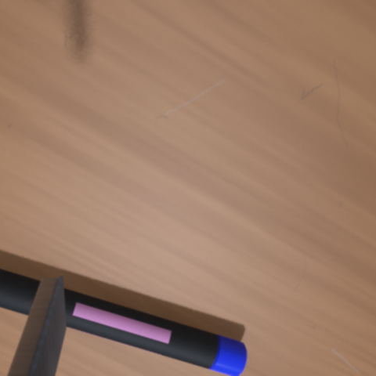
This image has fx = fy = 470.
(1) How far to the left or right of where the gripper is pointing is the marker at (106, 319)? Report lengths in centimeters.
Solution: left: 4.5 cm
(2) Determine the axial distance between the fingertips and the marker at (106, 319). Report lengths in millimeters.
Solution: 60 mm
